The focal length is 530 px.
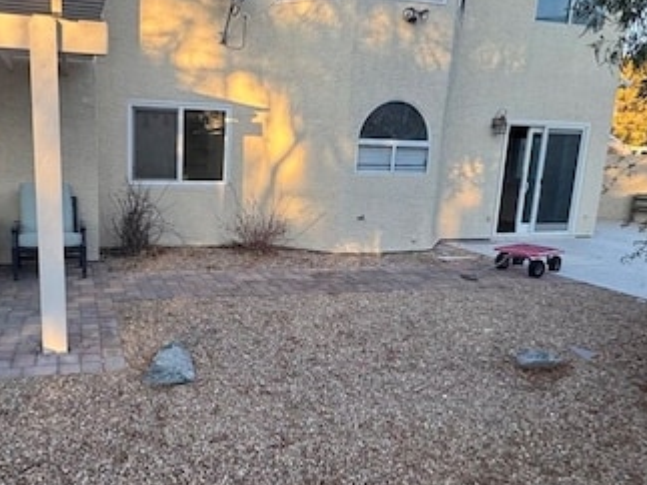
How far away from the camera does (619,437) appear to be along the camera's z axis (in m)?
3.73

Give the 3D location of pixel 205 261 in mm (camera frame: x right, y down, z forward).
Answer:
(-1706, 267, 7286)

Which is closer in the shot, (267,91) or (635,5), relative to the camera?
(635,5)

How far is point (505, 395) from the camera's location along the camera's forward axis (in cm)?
415

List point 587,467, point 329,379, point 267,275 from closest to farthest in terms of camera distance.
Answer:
1. point 587,467
2. point 329,379
3. point 267,275

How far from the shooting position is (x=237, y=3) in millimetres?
7737

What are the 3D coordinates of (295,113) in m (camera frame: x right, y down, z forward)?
(-0.51, -1.97, 8.23)

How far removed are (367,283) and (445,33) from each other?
4.13m

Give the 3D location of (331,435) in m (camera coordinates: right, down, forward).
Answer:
(0.01, 1.17, 3.30)

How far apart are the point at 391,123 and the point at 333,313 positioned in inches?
154

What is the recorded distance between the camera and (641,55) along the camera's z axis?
16.7 feet

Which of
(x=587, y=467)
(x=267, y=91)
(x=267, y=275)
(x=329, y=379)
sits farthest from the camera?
(x=267, y=91)

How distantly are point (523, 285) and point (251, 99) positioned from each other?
4.54 m

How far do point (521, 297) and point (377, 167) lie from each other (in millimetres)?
2879

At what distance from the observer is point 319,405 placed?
144 inches

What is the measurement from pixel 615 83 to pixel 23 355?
10713 millimetres

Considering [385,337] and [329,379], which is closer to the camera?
[329,379]

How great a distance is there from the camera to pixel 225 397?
3576mm

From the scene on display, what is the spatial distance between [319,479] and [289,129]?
245 inches

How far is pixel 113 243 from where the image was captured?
744cm

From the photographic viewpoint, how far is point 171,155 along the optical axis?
7726mm

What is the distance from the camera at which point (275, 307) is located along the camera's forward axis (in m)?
5.61

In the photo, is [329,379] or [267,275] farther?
[267,275]
